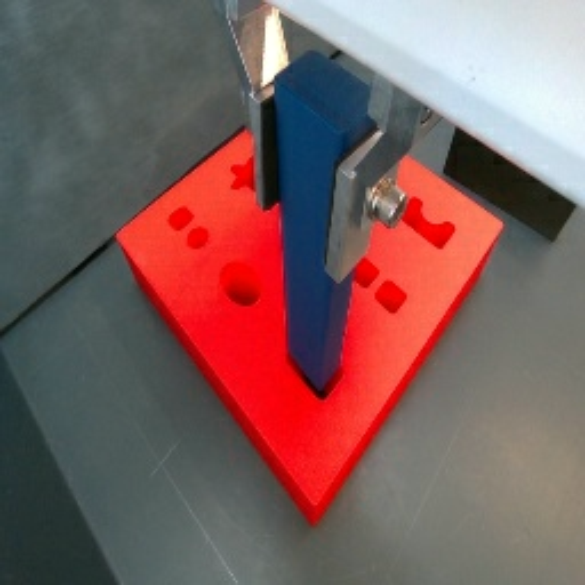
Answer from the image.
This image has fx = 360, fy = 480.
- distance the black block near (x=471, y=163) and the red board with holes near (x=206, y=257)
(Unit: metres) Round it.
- 0.28 m
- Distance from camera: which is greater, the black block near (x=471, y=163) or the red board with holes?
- the black block
